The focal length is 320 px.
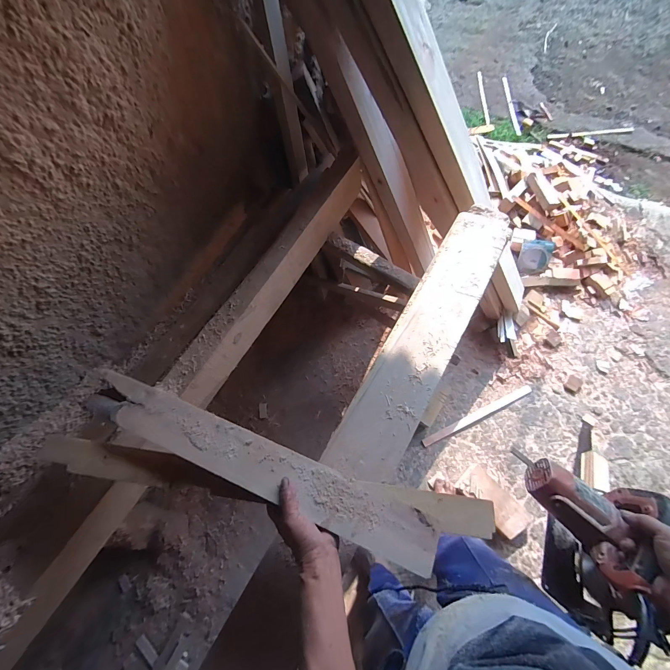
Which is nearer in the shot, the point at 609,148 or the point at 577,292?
the point at 577,292

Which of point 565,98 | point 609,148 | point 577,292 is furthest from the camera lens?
point 565,98

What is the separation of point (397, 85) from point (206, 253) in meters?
0.652

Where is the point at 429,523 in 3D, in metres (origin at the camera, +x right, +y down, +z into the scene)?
(0.143, 0.285, 0.478)

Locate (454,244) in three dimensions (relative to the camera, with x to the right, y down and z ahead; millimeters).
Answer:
(292, -221, 774)

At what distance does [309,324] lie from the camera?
4.711ft

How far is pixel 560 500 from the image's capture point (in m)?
0.520

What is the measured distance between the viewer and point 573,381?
130.9 cm

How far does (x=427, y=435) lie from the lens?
1267mm

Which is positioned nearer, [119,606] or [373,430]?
[373,430]

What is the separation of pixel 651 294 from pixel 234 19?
6.072 feet

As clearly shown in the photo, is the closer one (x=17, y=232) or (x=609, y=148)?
(x=17, y=232)

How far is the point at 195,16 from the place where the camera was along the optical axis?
625 millimetres

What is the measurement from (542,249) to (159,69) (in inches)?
60.84

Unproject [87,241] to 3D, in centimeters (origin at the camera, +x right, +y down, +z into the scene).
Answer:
(-49.0, -18.4, 62.6)

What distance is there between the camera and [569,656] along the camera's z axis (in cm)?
32.0

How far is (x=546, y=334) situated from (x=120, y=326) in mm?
1564

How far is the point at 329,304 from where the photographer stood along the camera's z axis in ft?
4.758

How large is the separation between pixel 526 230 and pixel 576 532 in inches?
52.90

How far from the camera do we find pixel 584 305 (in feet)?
4.623

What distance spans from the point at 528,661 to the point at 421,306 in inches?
22.49

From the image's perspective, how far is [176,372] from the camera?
2.297ft

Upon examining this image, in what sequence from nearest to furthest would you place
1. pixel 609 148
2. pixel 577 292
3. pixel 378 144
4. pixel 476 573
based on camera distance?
pixel 476 573 < pixel 378 144 < pixel 577 292 < pixel 609 148
